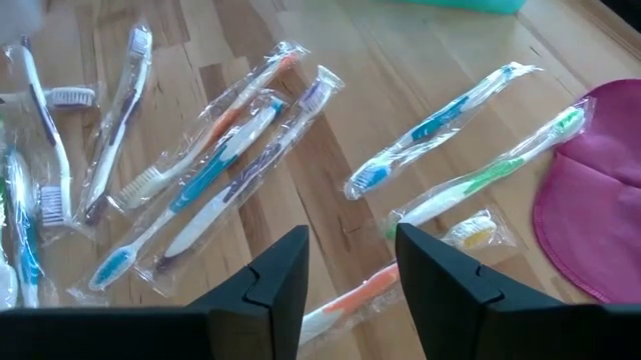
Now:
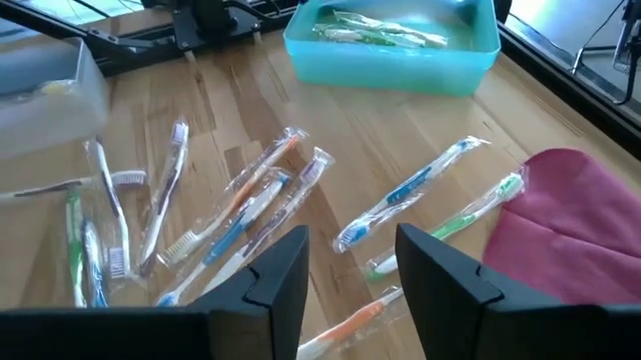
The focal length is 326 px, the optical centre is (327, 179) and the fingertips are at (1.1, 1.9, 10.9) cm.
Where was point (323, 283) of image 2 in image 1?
[329, 239]
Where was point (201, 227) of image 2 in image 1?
[169, 163]
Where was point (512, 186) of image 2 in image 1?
[571, 124]
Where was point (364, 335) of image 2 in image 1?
[382, 305]
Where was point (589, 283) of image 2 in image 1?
out of view
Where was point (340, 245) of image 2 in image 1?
[352, 190]
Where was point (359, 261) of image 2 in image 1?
[376, 212]
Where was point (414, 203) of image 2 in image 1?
[446, 141]
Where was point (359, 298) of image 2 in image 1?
[376, 258]
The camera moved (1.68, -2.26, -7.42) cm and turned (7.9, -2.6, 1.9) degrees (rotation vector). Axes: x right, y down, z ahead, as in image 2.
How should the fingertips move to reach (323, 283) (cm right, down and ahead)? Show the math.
Same point in image 1: (329, 239)
Lens distortion: small
Without the rotation = (329, 239) rotated by (-7.9, 2.6, -1.9) degrees = (347, 287)
Parallax in x = 347 − 323 = 24 px
Pixels from centre = 347 − 327 = 20 px
Depth = (focal length × move right − pixels from centre × move ahead) ÷ parallax = (326 × 1.68 − 20 × (-7.42)) ÷ 24 = (547.68 − (-148.4)) ÷ 24 = 696.08 ÷ 24 = 29.0 cm
Right of the camera = (x − centre x) × depth ÷ focal length = (323 − 327) × 29.0 ÷ 326 = -0.4 cm
Down from the camera = (y − centre y) × depth ÷ focal length = (283 − 179) × 29.0 ÷ 326 = 9.3 cm
From the fingertips = (right, down, depth) − fingertips = (-0.4, 9.3, 29.0) − (1.1, 1.9, 10.9) = (-1.5, 7.4, 18.1) cm
Between the fingers? no
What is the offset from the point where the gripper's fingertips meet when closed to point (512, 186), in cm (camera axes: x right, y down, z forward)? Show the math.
Same point in image 1: (571, 124)
Lens distortion: small
Without the rotation = (571, 124) rotated by (-7.9, 2.6, -1.9) degrees = (590, 160)
Parallax in x = 590 − 512 = 78 px
Pixels from centre = 590 − 327 = 263 px
Depth = (focal length × move right − pixels from centre × move ahead) ÷ parallax = (326 × 1.68 − 263 × (-7.42)) ÷ 78 = (547.68 − (-1951.46)) ÷ 78 = 2499.14 ÷ 78 = 32.0 cm
Right of the camera ≈ 18.3 cm
Down from the camera ≈ 0.7 cm
From the fingertips = (right, down, depth) − fingertips = (18.3, 0.7, 32.0) − (1.1, 1.9, 10.9) = (17.2, -1.2, 21.1) cm
Between the fingers? no
